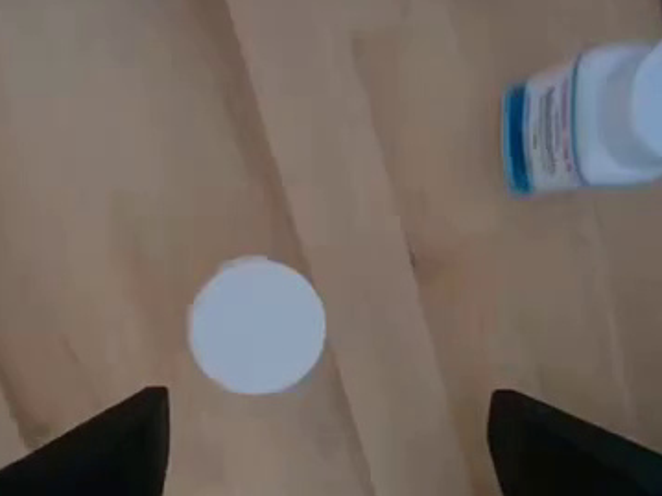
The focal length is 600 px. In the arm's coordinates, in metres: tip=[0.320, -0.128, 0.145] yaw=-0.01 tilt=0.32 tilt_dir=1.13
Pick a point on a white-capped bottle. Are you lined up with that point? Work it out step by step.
White-capped bottle: pixel (259, 325)
Where the gripper would land: (280, 358)
Offset right in the image ≈ -0.007 m
Offset up in the image ≈ 0.011 m
Image right, in the arm's axes = (cos(yaw), sin(yaw)) = (cos(-0.01), sin(-0.01)) = (1.000, -0.010)
Image up, in the arm's axes = (-sin(yaw), cos(yaw)) = (0.010, 1.000)
Move = offset right × image right + offset up × image up = -0.007 × (1.000, -0.010) + 0.011 × (0.010, 1.000) = (-0.007, 0.011) m
Target = tip + move = (0.320, -0.128) + (-0.007, 0.011) = (0.313, -0.117) m
Length of the move = √((-0.007)² + 0.011²) = 0.013 m
Lined up (within 0.02 m)? 0.013 < 0.02, so yes
